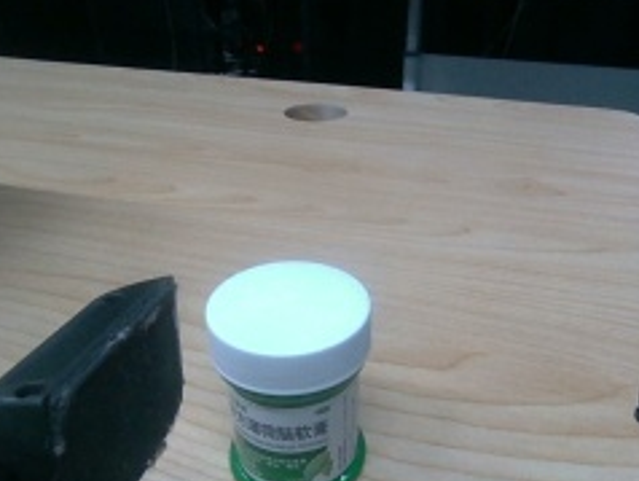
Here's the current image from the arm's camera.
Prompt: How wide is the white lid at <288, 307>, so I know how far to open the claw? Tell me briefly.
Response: It measures about 3.6 cm.

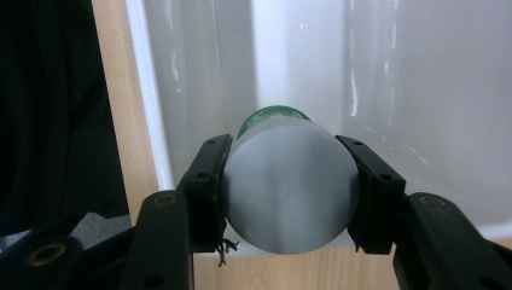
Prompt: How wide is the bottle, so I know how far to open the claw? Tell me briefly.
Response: It measures about 4.3 cm.

